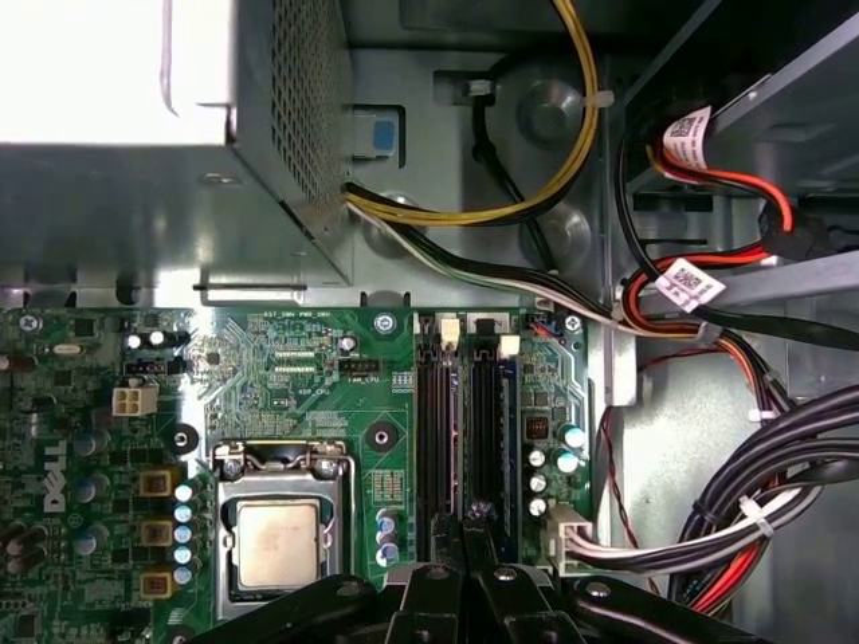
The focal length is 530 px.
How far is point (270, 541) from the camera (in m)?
0.194
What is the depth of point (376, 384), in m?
0.204
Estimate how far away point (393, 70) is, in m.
0.220
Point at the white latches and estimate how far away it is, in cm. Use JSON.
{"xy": [509, 344], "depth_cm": 18.9}
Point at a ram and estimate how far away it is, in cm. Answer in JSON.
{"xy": [509, 427], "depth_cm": 19.3}
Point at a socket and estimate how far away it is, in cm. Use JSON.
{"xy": [278, 538], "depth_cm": 19.4}
